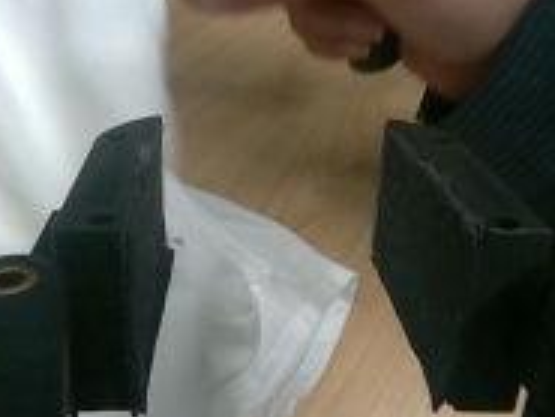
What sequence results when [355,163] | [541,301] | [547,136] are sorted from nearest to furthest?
[541,301]
[547,136]
[355,163]

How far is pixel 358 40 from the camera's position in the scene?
241mm

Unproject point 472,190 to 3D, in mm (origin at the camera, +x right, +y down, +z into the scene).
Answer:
(24, -2, 84)

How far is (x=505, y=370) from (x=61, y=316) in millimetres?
52

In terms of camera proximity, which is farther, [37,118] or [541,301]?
[37,118]

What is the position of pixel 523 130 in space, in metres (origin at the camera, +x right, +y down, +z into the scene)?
(0.082, -0.027, 0.227)

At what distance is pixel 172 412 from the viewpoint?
8.40 inches

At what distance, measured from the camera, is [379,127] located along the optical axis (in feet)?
1.051

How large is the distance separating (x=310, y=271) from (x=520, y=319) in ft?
0.600

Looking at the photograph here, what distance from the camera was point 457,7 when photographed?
215mm

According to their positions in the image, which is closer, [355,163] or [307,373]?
[307,373]

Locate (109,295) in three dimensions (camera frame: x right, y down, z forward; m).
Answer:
(-0.020, 0.010, 0.078)

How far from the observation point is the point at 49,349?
61 millimetres

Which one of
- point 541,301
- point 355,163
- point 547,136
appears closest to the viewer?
point 541,301

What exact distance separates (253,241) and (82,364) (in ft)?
0.592

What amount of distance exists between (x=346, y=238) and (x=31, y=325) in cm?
21.8

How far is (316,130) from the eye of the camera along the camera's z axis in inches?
12.10

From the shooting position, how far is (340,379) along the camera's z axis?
9.41 inches

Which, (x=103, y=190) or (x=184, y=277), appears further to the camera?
(x=184, y=277)

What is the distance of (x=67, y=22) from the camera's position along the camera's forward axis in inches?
11.64

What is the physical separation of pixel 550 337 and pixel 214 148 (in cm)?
22.2

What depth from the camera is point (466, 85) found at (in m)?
0.238

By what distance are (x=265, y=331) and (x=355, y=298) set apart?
0.041 metres
